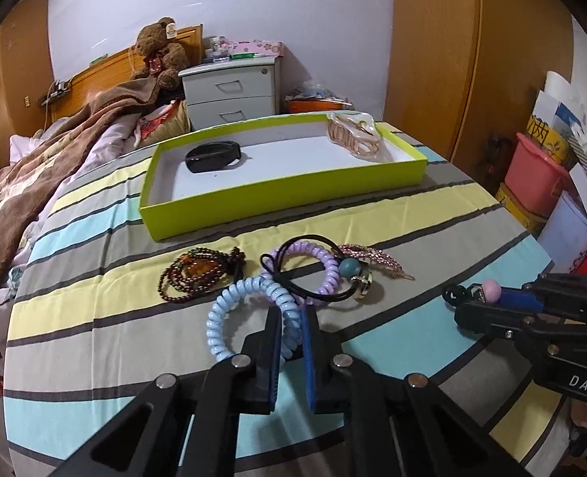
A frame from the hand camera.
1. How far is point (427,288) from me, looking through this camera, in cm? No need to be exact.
From where the picture was taken, point (427,288) is about 15 centimetres away.
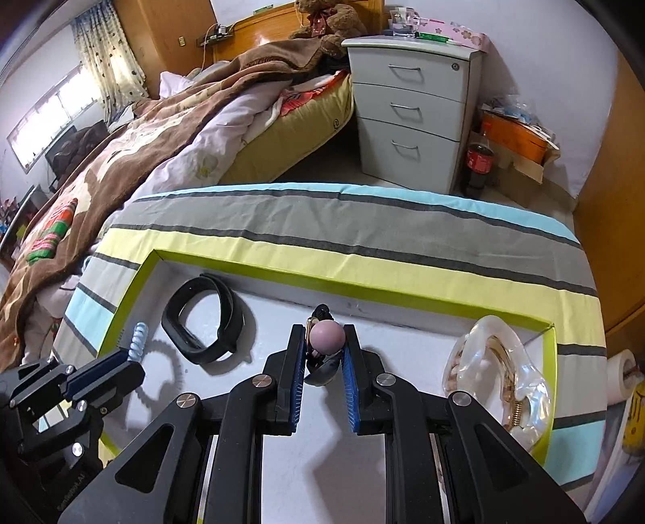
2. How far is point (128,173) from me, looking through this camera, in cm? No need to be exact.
From where the picture was taken, point (128,173) is about 46 centimetres away.
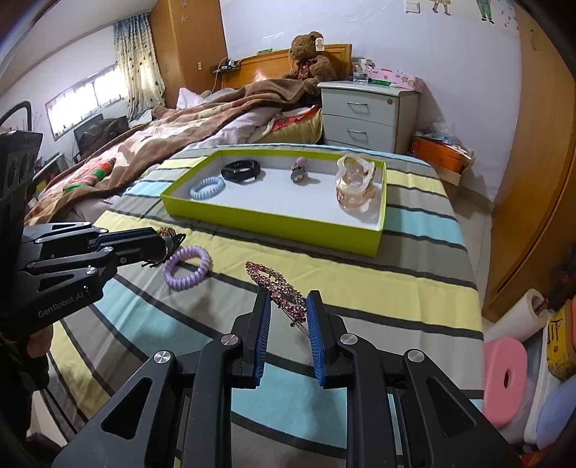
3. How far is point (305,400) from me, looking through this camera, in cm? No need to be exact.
From where the picture was taken, point (305,400) is about 12 centimetres away.
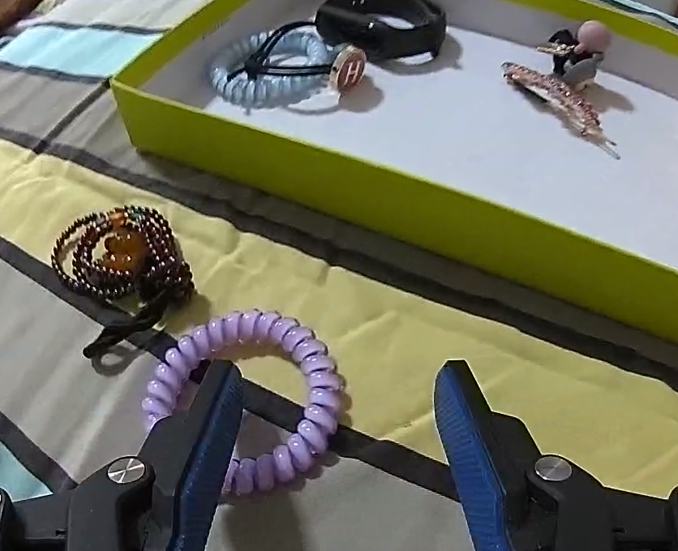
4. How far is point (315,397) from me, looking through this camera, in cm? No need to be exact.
From where the picture was taken, point (315,397) is about 12 centimetres away.
